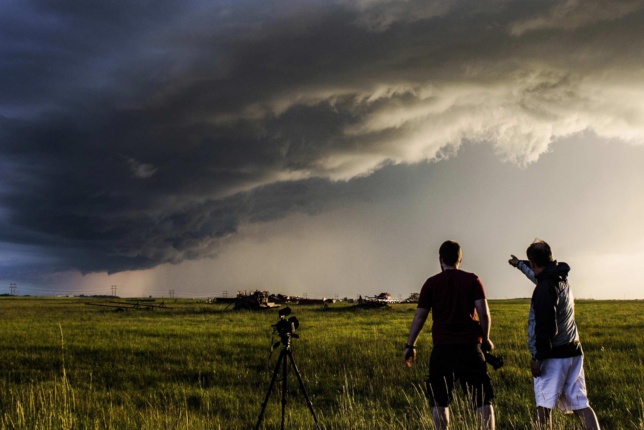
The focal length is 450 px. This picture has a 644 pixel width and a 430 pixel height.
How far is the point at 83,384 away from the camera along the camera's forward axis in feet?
37.4

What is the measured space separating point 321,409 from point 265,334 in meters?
12.4

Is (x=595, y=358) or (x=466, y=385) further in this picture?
(x=595, y=358)

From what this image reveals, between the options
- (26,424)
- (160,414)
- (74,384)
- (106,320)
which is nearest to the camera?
(26,424)

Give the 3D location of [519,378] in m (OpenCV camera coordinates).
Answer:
(4.82, 4.03, 10.73)

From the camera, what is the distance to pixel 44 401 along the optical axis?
5.30 m

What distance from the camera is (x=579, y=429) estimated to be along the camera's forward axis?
5.21m

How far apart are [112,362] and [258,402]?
25.6ft

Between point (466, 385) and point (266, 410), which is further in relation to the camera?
point (266, 410)

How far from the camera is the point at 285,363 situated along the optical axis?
6.29 meters

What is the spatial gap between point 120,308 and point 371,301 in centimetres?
2393

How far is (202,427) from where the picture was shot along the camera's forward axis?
7113 millimetres

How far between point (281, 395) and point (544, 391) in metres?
5.69

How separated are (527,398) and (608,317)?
24.5m

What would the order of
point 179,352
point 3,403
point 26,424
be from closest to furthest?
point 26,424, point 3,403, point 179,352

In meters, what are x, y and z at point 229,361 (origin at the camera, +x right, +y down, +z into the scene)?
(-2.98, 4.78, 14.28)

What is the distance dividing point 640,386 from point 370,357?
23.0 feet

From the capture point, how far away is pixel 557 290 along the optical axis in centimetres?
517

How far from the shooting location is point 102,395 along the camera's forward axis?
1004 cm

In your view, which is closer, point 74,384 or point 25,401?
point 25,401

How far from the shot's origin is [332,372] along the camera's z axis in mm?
12118

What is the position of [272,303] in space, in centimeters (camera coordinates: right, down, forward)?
(-472, 856, 4218)

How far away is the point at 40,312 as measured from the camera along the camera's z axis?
41.1 m
